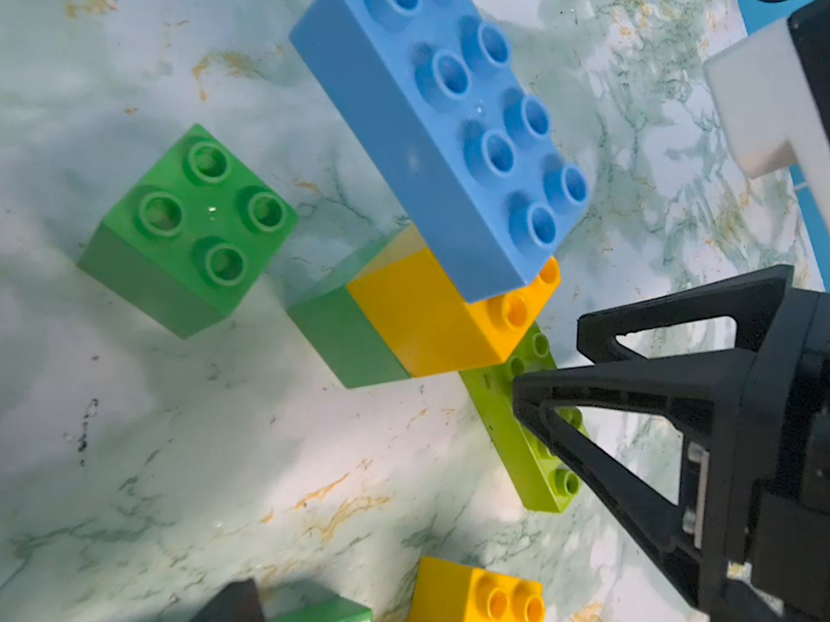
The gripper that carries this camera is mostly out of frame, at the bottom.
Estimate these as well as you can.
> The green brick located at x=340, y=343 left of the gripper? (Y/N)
Y
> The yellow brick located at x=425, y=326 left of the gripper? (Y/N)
Y
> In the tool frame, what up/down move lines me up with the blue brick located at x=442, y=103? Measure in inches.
up: 2.8 in
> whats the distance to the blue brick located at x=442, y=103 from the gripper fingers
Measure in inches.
3.3 in
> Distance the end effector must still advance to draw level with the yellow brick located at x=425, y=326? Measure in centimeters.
6.0 cm
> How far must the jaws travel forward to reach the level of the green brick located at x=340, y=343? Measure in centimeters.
8.3 cm
